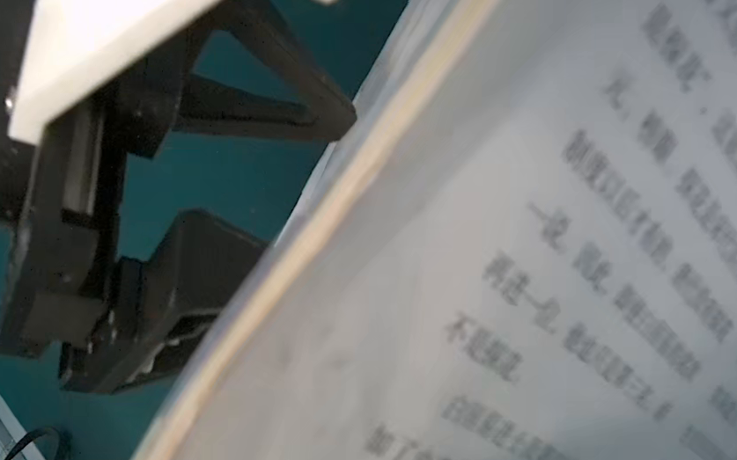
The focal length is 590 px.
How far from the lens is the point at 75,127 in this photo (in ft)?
0.375

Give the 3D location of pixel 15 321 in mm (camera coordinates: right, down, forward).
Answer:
(-80, 19, 121)

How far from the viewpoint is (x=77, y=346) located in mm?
137

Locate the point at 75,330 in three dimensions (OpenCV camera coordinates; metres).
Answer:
(-0.070, 0.022, 0.131)

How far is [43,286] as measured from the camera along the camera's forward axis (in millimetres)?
116

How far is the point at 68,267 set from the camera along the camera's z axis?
0.116 metres

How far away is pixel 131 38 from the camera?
0.325 feet

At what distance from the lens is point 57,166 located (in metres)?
0.112

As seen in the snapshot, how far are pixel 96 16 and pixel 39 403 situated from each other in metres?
0.305

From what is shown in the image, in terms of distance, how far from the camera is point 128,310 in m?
0.134

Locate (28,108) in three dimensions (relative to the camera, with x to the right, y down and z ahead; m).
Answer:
(-0.066, -0.022, 0.106)

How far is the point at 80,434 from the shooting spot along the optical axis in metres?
0.304

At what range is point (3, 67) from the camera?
4.38 inches
